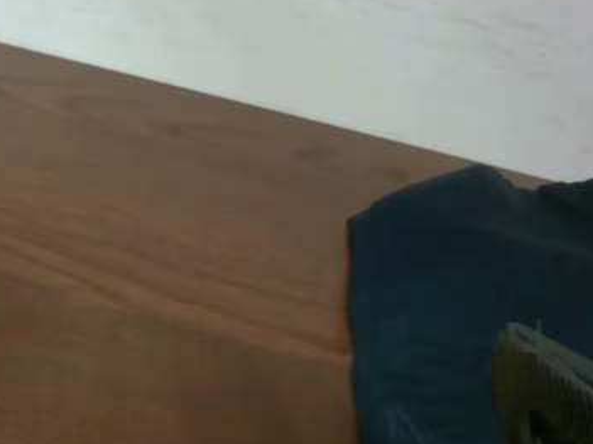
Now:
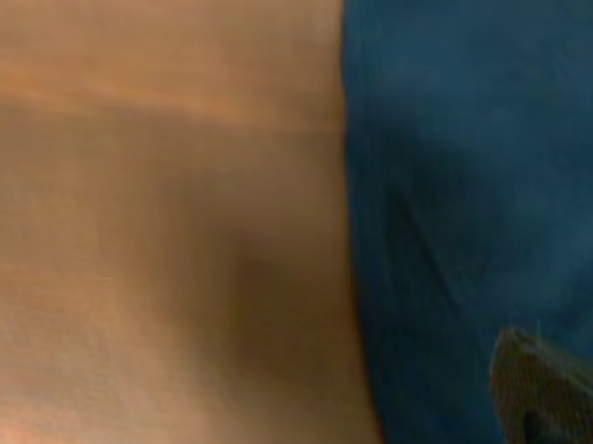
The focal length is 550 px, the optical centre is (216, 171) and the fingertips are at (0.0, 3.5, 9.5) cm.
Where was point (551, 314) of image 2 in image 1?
out of view
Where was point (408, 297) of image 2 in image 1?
out of view
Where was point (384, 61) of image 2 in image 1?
[387, 309]
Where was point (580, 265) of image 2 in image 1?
out of view
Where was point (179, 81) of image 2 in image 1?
[202, 297]
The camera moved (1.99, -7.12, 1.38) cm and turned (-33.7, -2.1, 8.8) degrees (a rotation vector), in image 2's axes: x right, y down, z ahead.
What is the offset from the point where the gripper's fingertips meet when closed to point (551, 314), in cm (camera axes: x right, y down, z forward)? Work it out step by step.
Same point in image 1: out of view, so can't triangulate
Depth: about 25.1 cm
Right of the camera: about 15.5 cm
Down from the camera: about 6.6 cm
From the fingertips = (right, down, depth) - fingertips = (15.5, 6.6, 25.1) - (0.0, 3.5, 9.5) = (15.5, 3.1, 15.6) cm
Between the fingers? no
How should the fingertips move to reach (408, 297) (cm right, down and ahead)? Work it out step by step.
Same point in image 1: out of view, so can't triangulate
Depth: about 25.6 cm
Right of the camera = (x - centre x) * depth / focal length = (408 - 216) * 25.6 / 550 = 8.9 cm
Down from the camera = (y - centre y) * depth / focal length = (297 - 171) * 25.6 / 550 = 5.9 cm
From the fingertips = (right, down, depth) - fingertips = (8.9, 5.9, 25.6) - (0.0, 3.5, 9.5) = (8.9, 2.4, 16.1) cm
Between the fingers? no
